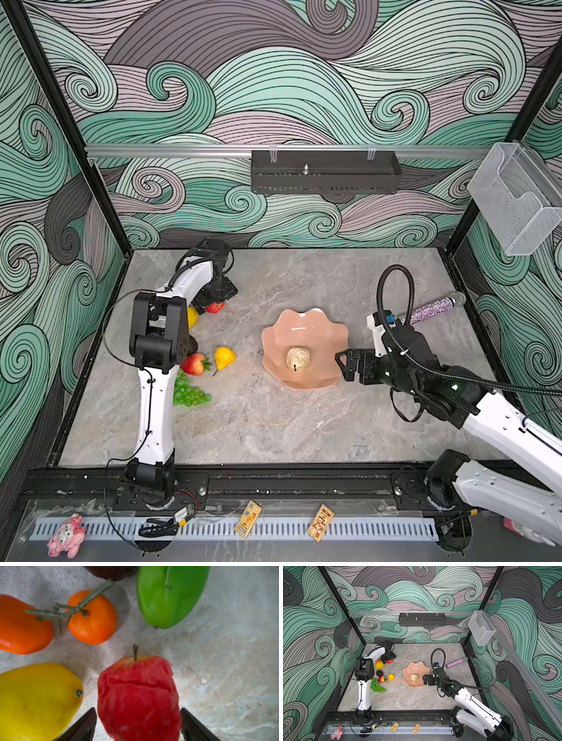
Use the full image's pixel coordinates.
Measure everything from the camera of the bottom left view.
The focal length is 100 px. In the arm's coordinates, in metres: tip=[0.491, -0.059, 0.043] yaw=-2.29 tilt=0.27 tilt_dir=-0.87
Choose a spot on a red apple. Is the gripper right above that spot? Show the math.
Red apple: at (135, 687)
Where the gripper would land: (135, 693)
Error right in the image: about -0.002 m
Error up in the image: about 0.038 m
Image right, in the arm's axes = (cos(yaw), sin(yaw)) = (cos(-2.29), sin(-2.29)) = (-0.659, -0.752)
Image up, in the arm's axes = (-sin(yaw), cos(yaw)) = (0.752, -0.659)
Move = error right * image right + error up * image up = -0.002 * (-0.659, -0.752) + 0.038 * (0.752, -0.659) = (0.030, -0.024) m
New position = tip + move = (0.491, -0.059) + (0.030, -0.024) = (0.521, -0.083) m
Distance to move = sqrt(0.030^2 + (-0.024)^2) = 0.038 m
Lined up (within 0.02 m)? 0.038 >= 0.02, so no
